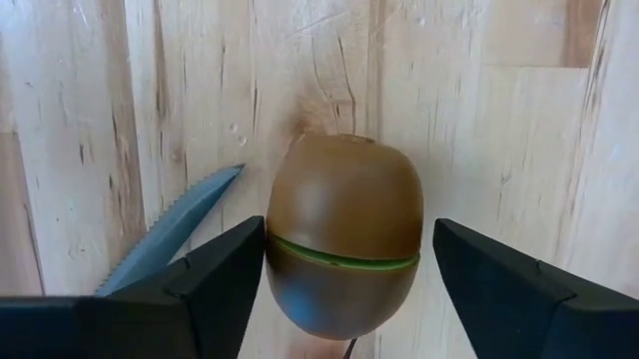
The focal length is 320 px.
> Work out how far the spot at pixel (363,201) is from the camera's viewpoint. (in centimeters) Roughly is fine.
9 cm.
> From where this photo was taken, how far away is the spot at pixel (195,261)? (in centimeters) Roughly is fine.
7 cm.
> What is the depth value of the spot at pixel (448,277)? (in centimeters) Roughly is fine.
9 cm.
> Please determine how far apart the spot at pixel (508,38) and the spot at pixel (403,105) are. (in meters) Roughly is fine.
0.05 m.
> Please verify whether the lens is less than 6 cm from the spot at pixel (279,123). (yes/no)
No.
